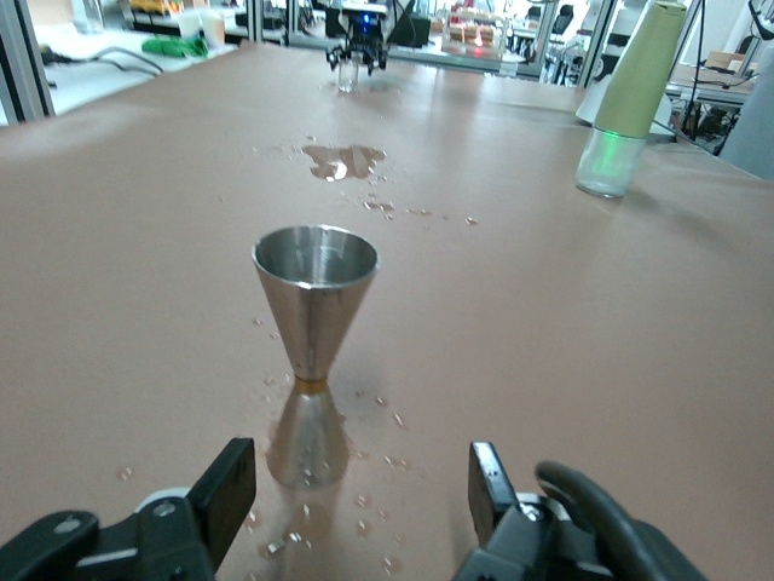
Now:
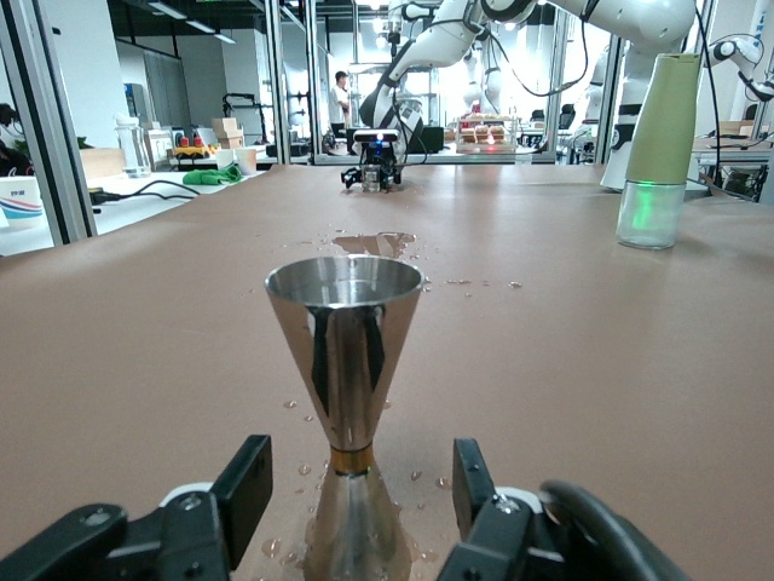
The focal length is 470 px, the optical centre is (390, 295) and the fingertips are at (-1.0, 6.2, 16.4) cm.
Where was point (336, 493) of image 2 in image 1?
[296, 409]
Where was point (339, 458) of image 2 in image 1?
[301, 385]
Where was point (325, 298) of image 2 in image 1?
[300, 262]
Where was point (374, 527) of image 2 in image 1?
[323, 433]
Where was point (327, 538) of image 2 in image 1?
[286, 438]
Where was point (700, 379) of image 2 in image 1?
[613, 334]
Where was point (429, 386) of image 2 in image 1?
[380, 315]
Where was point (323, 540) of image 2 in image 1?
[283, 439]
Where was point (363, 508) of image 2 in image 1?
[316, 422]
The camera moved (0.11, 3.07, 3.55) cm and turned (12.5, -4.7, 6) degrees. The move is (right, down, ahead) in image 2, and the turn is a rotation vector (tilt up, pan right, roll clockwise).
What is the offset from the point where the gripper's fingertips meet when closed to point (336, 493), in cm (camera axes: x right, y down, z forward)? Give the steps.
Match in image 1: (296, 409)
Lens distortion: small
Without the rotation = (296, 409) rotated by (-12.5, 4.7, -6) degrees = (348, 531)
Shift in y = 531 - 493 = 38 px
Pixels from centre = 531 - 295 = 236 px
Depth = (focal length · move down - pixels from centre · move ahead) / shift = (470 · 3.07 - 236 · 3.55) / 38 = (1442.9 - 837.8) / 38 = 605.1 / 38 = 15.9 cm
Right of the camera = (x - centre x) · depth / focal length = (336 - 390) · 15.9 / 470 = -1.8 cm
Down from the camera = (y - centre y) · depth / focal length = (493 - 295) · 15.9 / 470 = 6.7 cm
From the fingertips = (right, down, depth) - fingertips = (-1.8, 6.7, 15.9) - (-1.0, 6.2, 16.4) = (-0.8, 0.5, -0.5) cm
Between the fingers? yes
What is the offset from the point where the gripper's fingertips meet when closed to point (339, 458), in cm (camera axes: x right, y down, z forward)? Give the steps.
Match in image 1: (301, 385)
Lens distortion: small
Without the rotation = (301, 385) rotated by (-12.5, 4.7, -6) degrees = (352, 503)
Shift in y = 503 - 458 = 45 px
Pixels from centre = 503 - 295 = 208 px
Depth = (focal length · move down - pixels from centre · move ahead) / shift = (470 · 3.07 - 208 · 3.55) / 45 = (1442.9 - 738.4) / 45 = 704.5 / 45 = 15.7 cm
Right of the camera = (x - centre x) · depth / focal length = (339 - 390) · 15.7 / 470 = -1.7 cm
Down from the camera = (y - centre y) · depth / focal length = (458 - 295) · 15.7 / 470 = 5.4 cm
From the fingertips = (right, down, depth) - fingertips = (-1.7, 5.4, 15.7) - (-1.0, 6.2, 16.4) = (-0.7, -0.8, -0.7) cm
Between the fingers? yes
